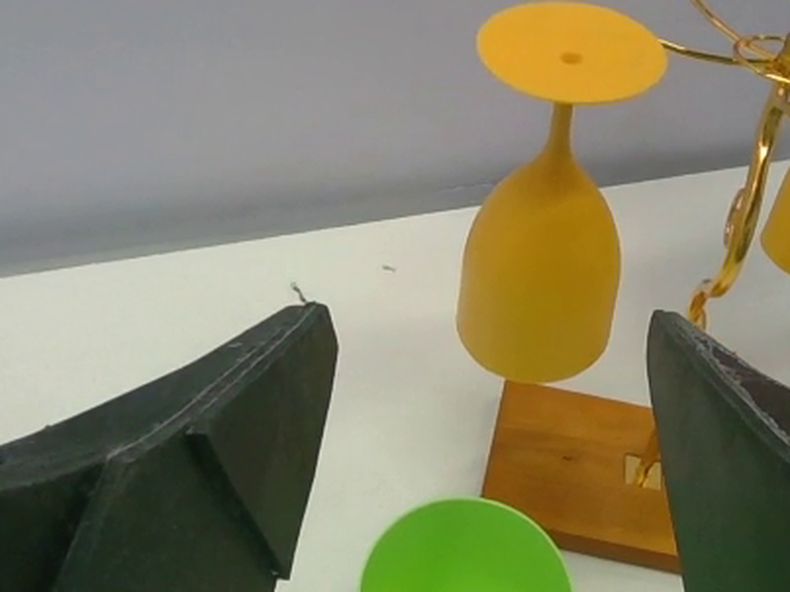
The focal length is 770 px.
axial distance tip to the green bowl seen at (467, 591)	1.0 cm
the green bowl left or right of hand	left
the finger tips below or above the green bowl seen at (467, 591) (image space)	above
